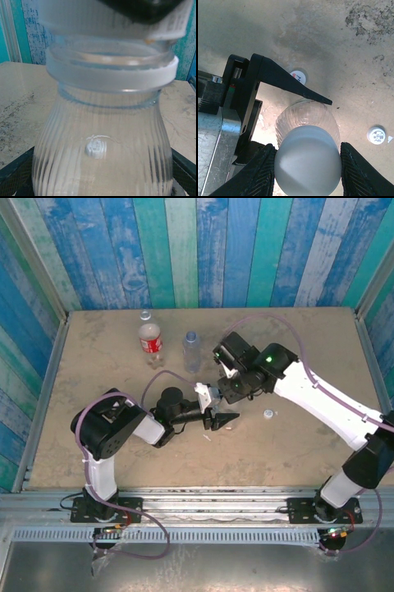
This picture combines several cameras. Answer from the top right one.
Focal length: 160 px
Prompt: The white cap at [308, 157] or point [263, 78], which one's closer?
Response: the white cap at [308, 157]

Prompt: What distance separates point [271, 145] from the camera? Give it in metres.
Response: 0.089 m

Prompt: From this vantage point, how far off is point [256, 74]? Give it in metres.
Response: 0.136 m

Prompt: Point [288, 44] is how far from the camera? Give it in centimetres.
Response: 29.2 cm

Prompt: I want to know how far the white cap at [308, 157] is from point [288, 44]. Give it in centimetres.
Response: 24.1 cm

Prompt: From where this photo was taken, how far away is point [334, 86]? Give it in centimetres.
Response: 29.1 cm

